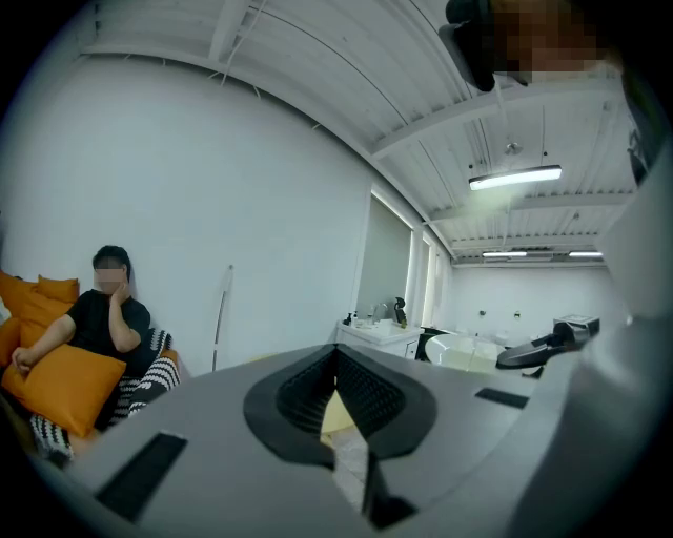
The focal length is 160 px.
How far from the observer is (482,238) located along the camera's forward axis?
286.9 centimetres

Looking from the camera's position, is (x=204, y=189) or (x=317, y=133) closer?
(x=204, y=189)

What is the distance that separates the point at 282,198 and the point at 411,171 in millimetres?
1727

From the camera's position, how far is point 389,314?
2.12 metres

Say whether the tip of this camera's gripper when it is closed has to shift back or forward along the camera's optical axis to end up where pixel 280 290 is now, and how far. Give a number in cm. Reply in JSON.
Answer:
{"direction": "forward", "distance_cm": 100.4}

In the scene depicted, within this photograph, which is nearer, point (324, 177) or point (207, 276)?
point (207, 276)

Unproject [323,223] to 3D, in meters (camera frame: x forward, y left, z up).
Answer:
(1.336, 0.115, 0.410)

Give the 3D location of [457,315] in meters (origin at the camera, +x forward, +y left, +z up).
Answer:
(3.764, -3.404, -1.268)

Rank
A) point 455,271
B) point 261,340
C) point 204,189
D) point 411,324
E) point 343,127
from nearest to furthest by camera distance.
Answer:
point 204,189
point 261,340
point 343,127
point 411,324
point 455,271

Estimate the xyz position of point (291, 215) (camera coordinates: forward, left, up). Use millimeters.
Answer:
(1158, 343, 420)

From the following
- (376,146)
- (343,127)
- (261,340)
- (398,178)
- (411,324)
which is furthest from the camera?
(411,324)

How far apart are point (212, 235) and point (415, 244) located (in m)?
2.75

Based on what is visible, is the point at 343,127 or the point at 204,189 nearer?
the point at 204,189

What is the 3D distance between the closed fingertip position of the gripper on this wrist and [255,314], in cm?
108.2

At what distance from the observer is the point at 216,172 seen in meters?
0.80

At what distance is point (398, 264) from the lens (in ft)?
7.39

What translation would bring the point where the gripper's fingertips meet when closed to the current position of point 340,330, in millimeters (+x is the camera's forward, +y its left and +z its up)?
(1295, -24, -495)

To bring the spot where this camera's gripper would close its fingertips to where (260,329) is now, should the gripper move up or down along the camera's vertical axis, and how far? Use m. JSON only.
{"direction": "down", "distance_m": 0.359}

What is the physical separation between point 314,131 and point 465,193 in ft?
7.28

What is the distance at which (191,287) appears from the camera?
75.6 centimetres

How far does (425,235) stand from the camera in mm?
2761

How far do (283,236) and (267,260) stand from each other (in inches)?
8.16

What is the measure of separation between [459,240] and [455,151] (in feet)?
8.53

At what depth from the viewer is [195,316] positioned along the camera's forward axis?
0.76 meters

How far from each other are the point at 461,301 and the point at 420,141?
4223mm

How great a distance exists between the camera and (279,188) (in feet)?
3.56

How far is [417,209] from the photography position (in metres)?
2.25
